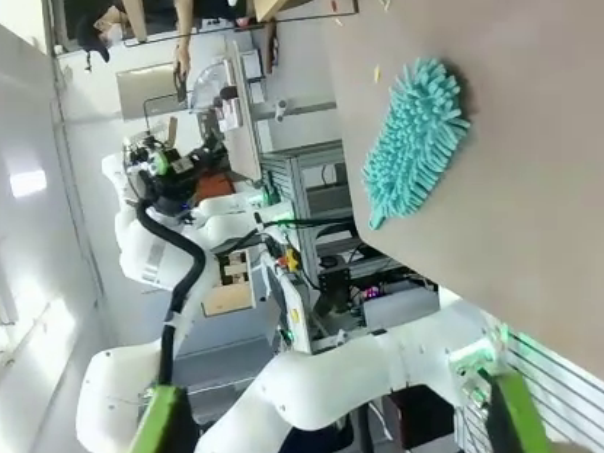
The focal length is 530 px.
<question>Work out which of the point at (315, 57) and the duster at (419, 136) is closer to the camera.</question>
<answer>duster at (419, 136)</answer>
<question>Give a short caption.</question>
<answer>Robot arms beside a teal duster</answer>
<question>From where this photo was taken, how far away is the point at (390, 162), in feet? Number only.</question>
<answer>2</answer>
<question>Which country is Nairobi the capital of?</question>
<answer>Kenya</answer>
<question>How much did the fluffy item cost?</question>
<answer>Can't tell from the photo</answer>
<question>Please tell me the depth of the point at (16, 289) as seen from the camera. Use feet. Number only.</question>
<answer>11</answer>
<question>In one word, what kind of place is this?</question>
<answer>Lab</answer>
